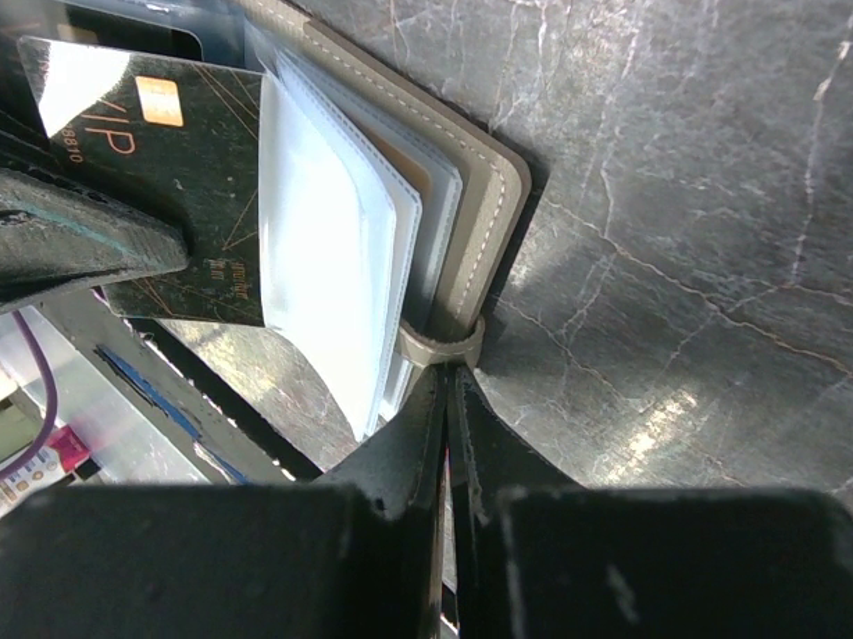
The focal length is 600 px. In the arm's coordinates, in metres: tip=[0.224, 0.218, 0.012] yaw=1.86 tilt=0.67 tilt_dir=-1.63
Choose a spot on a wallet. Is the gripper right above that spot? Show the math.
Wallet: pixel (495, 181)
Where the gripper would land: (464, 361)
Gap right in the image ≈ 0.011 m
Gap up in the image ≈ 0.056 m
Image right, in the arm's axes = (cos(yaw), sin(yaw)) = (cos(1.86), sin(1.86)) = (-0.285, 0.958)
Image up, in the arm's axes = (-sin(yaw), cos(yaw)) = (-0.958, -0.285)
Move = gap right × image right + gap up × image up = 0.011 × (-0.285, 0.958) + 0.056 × (-0.958, -0.285) = (-0.057, -0.005) m
Target = tip + move = (0.224, 0.218) + (-0.057, -0.005) = (0.167, 0.213) m
Length of the move = √((-0.057)² + (-0.005)²) = 0.057 m
Lined up (within 0.02 m)? 0.057 ≥ 0.02, so no
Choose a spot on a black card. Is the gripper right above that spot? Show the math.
Black card: pixel (175, 167)
Where the gripper would land: (464, 361)
Gap right in the image ≈ -0.072 m
Gap up in the image ≈ 0.042 m
Image right, in the arm's axes = (cos(yaw), sin(yaw)) = (cos(1.86), sin(1.86)) = (-0.285, 0.958)
Image up, in the arm's axes = (-sin(yaw), cos(yaw)) = (-0.958, -0.285)
Move = gap right × image right + gap up × image up = -0.072 × (-0.285, 0.958) + 0.042 × (-0.958, -0.285) = (-0.020, -0.081) m
Target = tip + move = (0.224, 0.218) + (-0.020, -0.081) = (0.204, 0.137) m
Length of the move = √((-0.020)² + (-0.081)²) = 0.083 m
Lined up (within 0.02 m)? 0.083 ≥ 0.02, so no
